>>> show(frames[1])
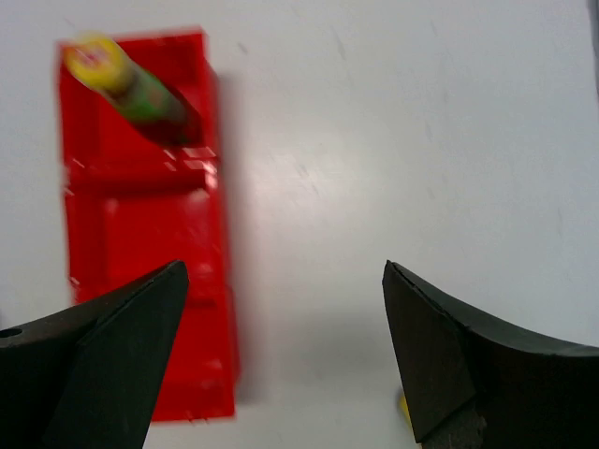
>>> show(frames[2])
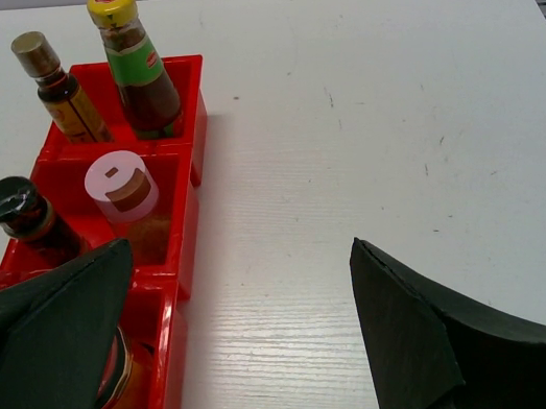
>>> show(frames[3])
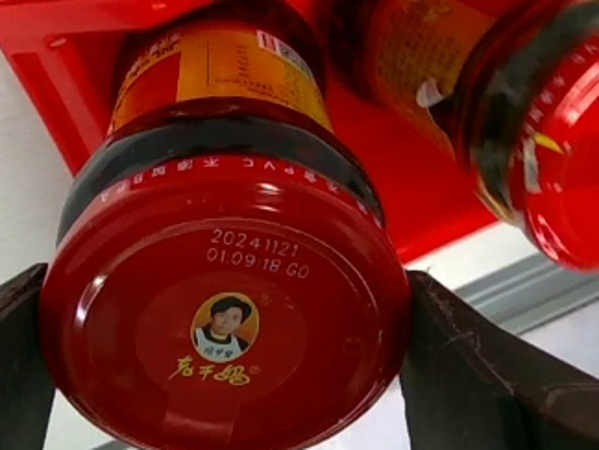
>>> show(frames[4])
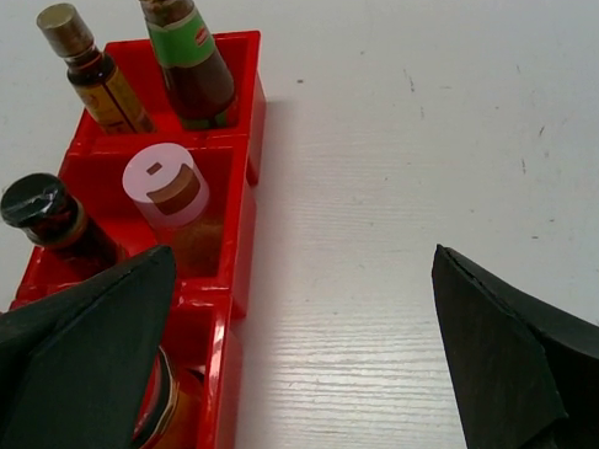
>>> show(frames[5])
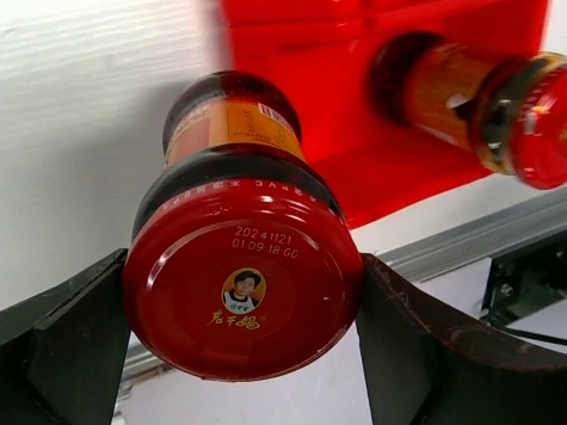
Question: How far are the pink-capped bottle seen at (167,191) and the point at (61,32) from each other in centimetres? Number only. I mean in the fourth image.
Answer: 14.4

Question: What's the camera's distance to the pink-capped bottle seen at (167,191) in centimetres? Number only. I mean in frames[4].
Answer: 30.0

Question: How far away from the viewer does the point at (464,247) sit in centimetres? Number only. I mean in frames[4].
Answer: 37.2

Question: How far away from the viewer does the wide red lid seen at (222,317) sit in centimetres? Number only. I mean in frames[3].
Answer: 12.3

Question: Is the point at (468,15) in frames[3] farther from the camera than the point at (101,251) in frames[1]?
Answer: No.

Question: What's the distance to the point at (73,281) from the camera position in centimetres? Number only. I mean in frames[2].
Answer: 10.2

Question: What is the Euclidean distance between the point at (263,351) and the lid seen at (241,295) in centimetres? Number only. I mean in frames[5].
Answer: 2.1

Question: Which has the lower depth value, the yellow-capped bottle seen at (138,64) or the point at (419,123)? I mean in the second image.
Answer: yellow-capped bottle seen at (138,64)

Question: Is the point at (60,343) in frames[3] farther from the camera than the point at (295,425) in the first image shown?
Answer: No.

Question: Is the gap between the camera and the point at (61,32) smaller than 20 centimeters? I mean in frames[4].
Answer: No.

